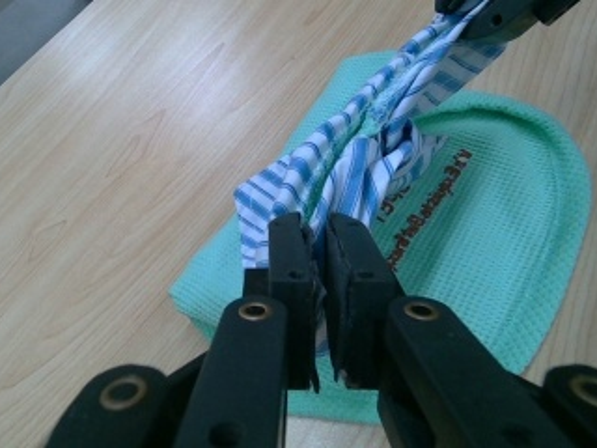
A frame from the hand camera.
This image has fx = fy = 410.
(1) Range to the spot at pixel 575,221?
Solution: about 0.180 m
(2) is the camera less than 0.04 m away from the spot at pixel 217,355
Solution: nope
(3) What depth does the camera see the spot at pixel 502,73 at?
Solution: about 0.230 m
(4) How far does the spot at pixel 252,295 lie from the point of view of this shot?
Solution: about 0.076 m
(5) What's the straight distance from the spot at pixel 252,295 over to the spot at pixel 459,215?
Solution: about 0.145 m
